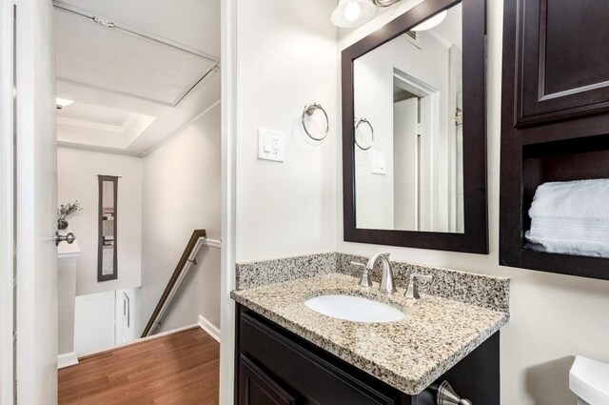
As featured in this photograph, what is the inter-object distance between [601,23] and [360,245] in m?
0.95

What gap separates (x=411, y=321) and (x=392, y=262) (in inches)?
13.7

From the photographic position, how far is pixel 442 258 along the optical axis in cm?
97

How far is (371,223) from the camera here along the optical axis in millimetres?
1216

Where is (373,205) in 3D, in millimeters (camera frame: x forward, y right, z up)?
(1227, 301, -12)

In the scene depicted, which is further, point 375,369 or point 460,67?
point 460,67

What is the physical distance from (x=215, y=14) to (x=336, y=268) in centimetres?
144

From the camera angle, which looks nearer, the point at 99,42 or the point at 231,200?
the point at 231,200

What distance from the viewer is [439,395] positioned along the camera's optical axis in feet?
1.95

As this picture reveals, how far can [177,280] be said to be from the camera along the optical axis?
2877 mm

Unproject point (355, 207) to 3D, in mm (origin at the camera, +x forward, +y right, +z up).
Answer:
(1273, 230, -22)

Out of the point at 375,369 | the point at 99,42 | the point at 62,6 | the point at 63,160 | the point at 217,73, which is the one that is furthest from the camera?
the point at 63,160

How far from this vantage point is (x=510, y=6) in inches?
26.8

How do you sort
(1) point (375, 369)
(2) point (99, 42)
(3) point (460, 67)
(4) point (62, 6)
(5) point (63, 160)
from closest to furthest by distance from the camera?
(1) point (375, 369)
(3) point (460, 67)
(4) point (62, 6)
(2) point (99, 42)
(5) point (63, 160)

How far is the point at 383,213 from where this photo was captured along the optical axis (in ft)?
3.88

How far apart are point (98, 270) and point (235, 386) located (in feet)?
14.2

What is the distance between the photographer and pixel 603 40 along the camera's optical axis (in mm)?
562

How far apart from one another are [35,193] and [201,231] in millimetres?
1753

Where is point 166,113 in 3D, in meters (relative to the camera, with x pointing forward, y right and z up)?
(2.77, -1.36, 0.87)

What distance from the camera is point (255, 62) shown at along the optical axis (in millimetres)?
1115

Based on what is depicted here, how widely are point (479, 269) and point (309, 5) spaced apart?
4.28 ft

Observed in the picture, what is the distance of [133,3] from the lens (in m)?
1.35

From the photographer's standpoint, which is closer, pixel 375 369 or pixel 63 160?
pixel 375 369
